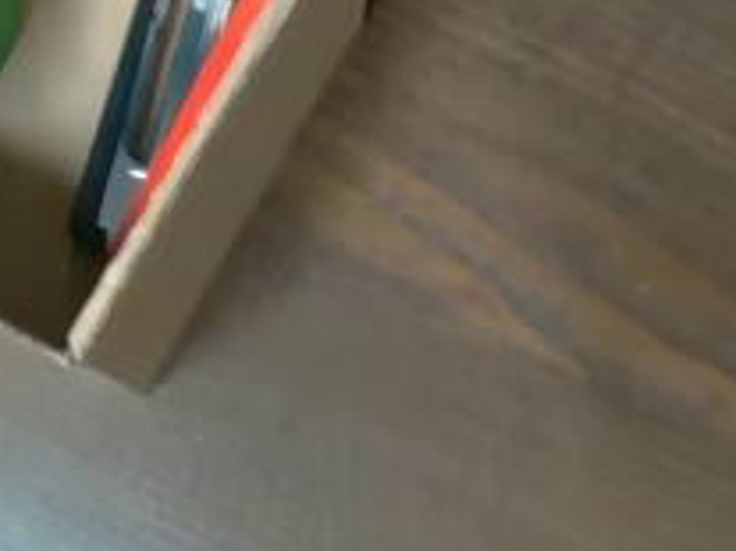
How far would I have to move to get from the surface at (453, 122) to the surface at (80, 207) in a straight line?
The distance is about 11.6 cm.
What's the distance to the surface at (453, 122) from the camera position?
The surface at (453, 122) sits about 36.3 cm away.
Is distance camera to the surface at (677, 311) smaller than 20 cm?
Nope.
